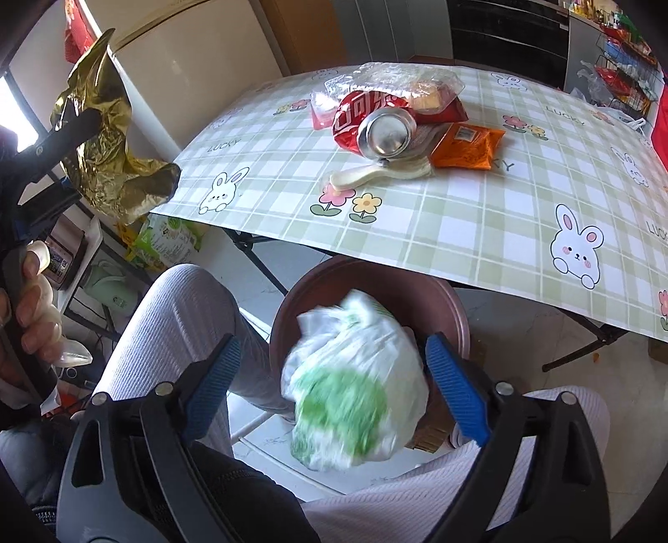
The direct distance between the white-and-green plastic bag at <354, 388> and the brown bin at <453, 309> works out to 172 millimeters.
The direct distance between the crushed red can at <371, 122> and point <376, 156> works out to 39 millimeters.
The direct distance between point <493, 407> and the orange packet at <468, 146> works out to 300 millimeters.
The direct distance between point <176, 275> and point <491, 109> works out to 569 millimeters.
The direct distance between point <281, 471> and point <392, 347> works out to 644 millimeters.
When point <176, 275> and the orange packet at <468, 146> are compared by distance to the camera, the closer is the orange packet at <468, 146>.
